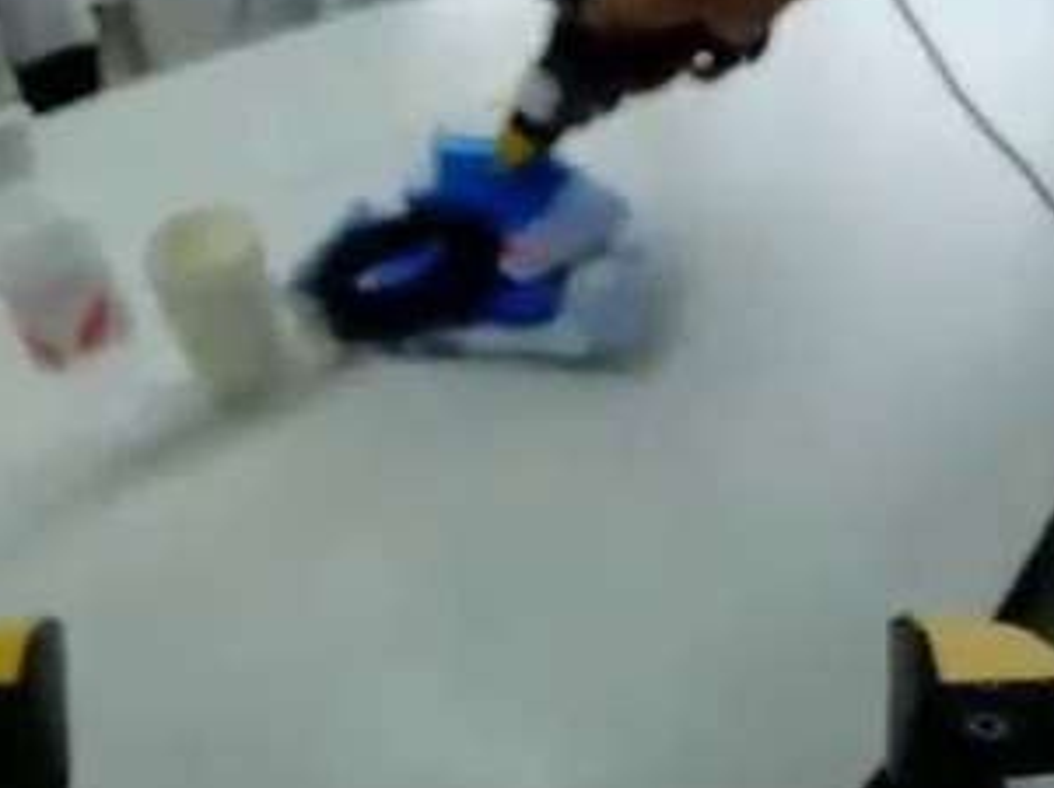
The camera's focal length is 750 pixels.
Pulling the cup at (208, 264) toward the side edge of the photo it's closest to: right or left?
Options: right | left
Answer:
left
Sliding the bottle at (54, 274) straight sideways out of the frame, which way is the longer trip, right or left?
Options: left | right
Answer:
right
